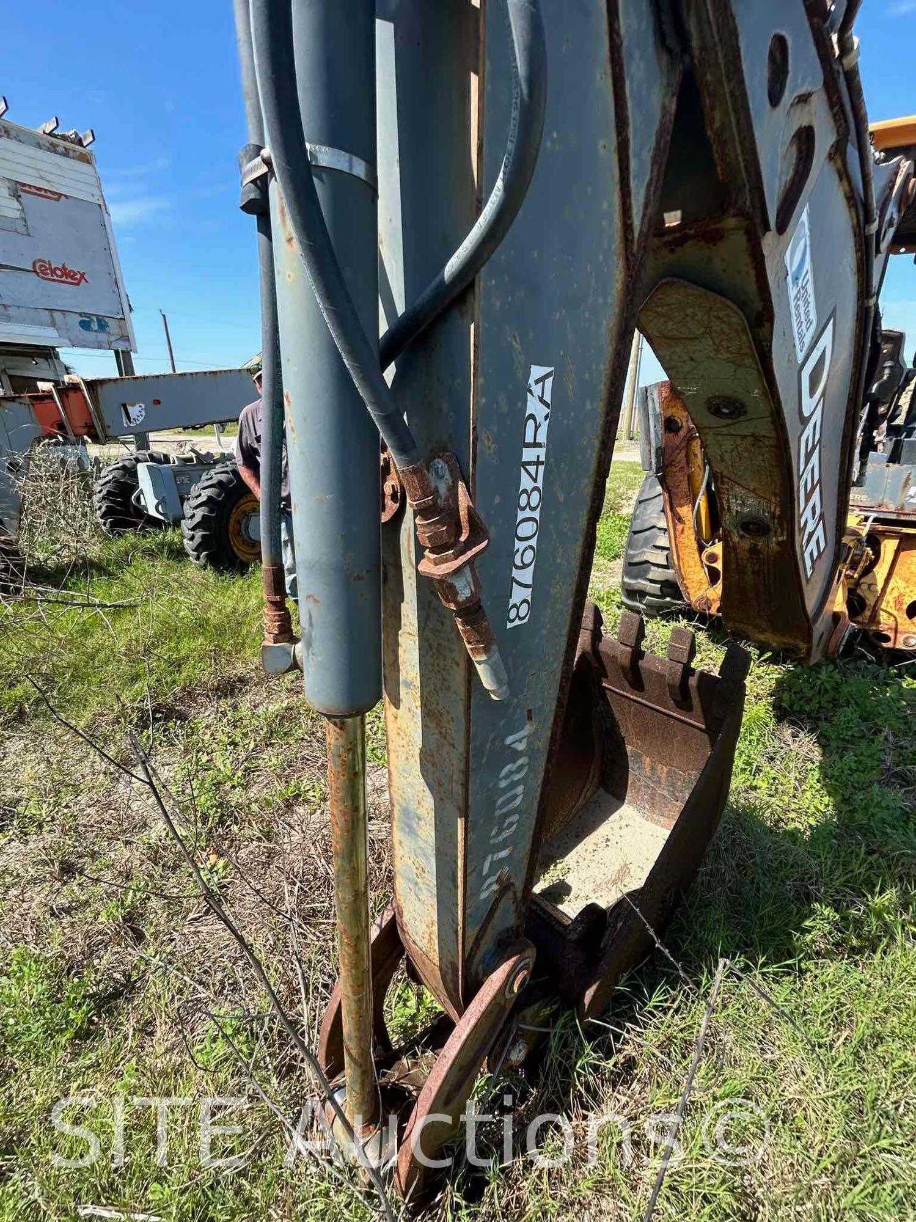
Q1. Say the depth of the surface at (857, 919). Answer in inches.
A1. 60.9 in from the camera.

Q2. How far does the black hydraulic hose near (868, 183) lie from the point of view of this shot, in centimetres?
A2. The camera is 120.5 cm from the black hydraulic hose near (868, 183).

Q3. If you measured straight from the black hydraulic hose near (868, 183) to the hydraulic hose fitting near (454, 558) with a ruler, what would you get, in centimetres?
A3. Roughly 100.9 cm.

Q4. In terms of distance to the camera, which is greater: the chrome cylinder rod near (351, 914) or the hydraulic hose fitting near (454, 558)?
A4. I'd go with the chrome cylinder rod.

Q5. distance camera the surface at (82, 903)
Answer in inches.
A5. The surface at (82, 903) sits about 67.9 in away.

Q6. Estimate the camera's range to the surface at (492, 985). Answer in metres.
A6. That's 1.039 m.

